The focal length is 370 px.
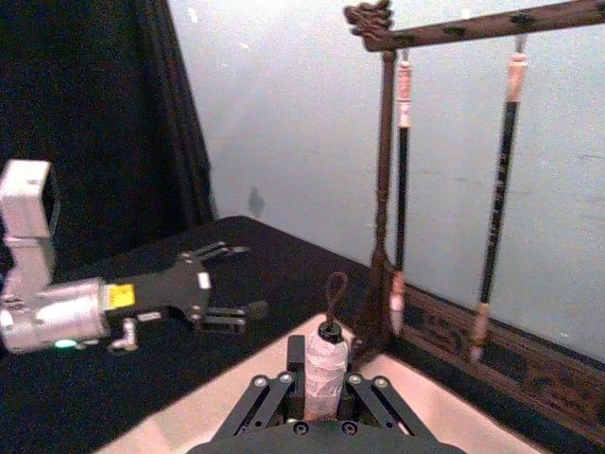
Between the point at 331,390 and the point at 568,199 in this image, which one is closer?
the point at 331,390

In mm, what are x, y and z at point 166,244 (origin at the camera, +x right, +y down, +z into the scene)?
(-288, 36, 802)

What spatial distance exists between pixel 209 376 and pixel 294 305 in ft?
0.524

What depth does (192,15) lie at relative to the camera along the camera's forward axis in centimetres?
78.8

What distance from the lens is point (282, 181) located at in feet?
2.467

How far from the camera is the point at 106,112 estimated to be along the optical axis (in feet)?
2.685

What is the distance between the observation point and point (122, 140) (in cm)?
85.3

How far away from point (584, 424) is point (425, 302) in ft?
0.468

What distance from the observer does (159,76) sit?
0.852m

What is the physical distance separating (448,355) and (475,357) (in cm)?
3.6

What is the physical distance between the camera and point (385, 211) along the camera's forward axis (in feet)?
1.190

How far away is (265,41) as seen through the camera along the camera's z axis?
649 millimetres

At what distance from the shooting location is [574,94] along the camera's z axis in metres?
0.347

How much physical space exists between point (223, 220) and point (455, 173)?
57.1cm

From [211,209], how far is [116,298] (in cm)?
69.0

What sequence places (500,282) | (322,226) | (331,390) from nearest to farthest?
(331,390) → (500,282) → (322,226)

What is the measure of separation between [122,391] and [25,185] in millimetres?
304

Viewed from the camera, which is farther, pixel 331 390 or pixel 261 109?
pixel 261 109

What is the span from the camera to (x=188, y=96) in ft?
2.947

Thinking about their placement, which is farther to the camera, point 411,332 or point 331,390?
point 411,332

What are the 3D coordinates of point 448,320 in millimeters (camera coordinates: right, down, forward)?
(135, 85, 339)

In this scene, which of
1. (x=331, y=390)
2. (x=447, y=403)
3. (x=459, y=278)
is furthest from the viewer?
(x=459, y=278)

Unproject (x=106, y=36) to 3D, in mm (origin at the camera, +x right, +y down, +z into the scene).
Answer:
(-415, -409, 789)
